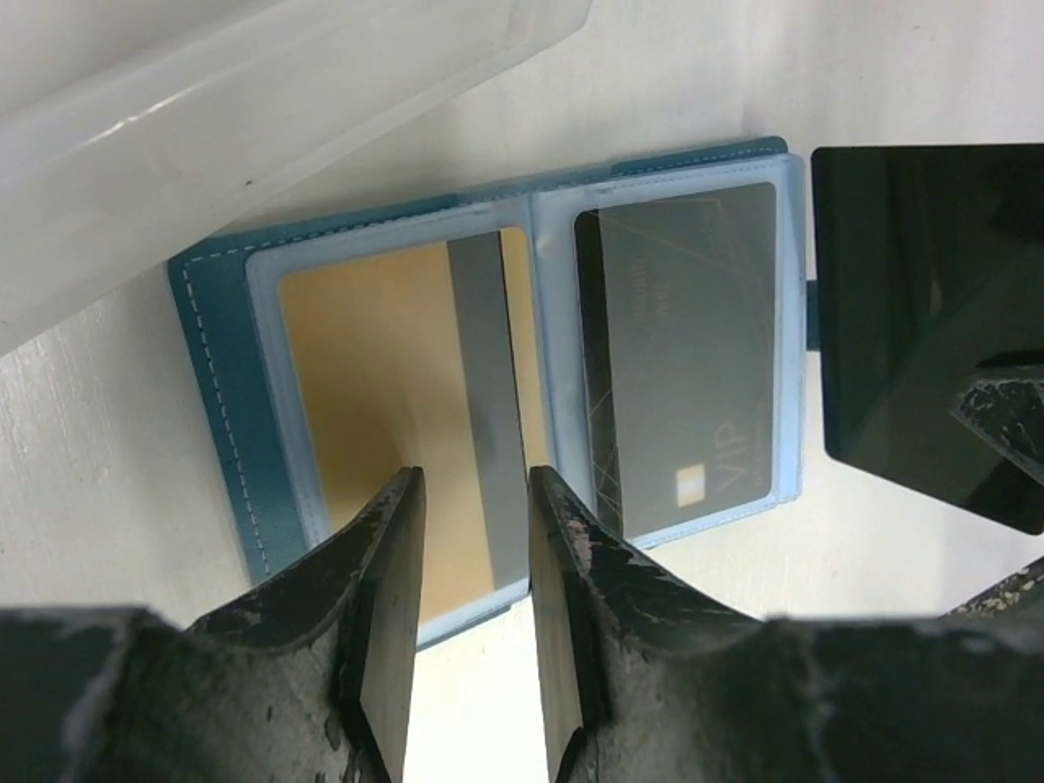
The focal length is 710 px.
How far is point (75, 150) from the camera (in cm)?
11.4
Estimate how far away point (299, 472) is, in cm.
13.9
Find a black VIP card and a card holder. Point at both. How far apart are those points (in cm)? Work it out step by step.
Black VIP card: pixel (677, 253), depth ≈ 16.7 cm
Card holder: pixel (495, 330), depth ≈ 15.2 cm
Offset across the image ≈ 4.8 cm
Depth offset = 16.7 - 15.2 = 1.5 cm
Distance = √(offset across the image² + depth offset²) = √(4.8² + 1.5²) = 5.0 cm
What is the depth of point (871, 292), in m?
0.161
